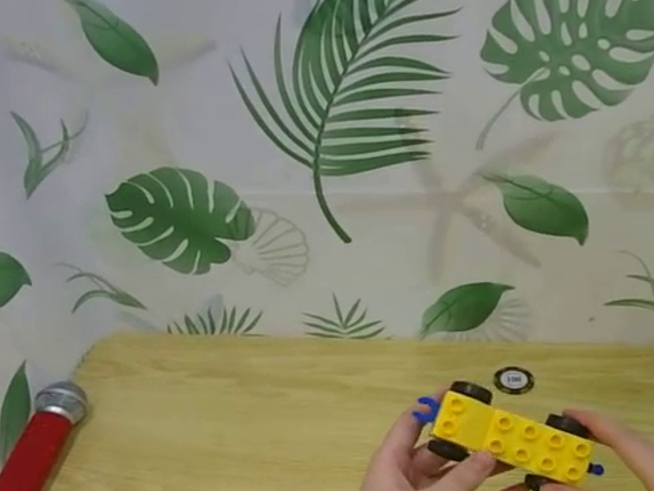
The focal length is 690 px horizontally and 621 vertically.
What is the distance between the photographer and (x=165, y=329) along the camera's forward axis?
2.659 feet

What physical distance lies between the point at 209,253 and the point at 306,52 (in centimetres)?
26.5

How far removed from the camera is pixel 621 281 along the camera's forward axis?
2.180ft

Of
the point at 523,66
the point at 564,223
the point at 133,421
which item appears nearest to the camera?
the point at 523,66

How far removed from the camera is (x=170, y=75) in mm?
598

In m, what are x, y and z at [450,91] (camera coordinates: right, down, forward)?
(0.102, -0.139, 0.574)

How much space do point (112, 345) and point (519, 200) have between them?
0.504 metres

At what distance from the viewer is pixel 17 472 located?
0.627 m

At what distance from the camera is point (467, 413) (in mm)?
408

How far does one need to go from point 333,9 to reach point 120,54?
18.2 cm

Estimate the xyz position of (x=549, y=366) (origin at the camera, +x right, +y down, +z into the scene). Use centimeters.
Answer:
(22.8, 13.7, 68.8)

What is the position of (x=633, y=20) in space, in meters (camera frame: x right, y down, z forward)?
(0.223, -0.180, 0.509)

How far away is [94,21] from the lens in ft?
1.878

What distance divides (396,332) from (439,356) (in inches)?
2.23

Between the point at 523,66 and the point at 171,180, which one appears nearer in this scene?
the point at 523,66

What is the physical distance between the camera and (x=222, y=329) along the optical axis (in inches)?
31.40

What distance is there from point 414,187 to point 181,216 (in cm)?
23.8

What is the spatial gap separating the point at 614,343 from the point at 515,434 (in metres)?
0.345

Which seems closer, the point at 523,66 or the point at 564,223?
the point at 523,66

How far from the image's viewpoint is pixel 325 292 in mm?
740

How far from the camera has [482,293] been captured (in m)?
0.707

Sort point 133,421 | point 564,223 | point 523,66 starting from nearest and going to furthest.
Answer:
1. point 523,66
2. point 564,223
3. point 133,421
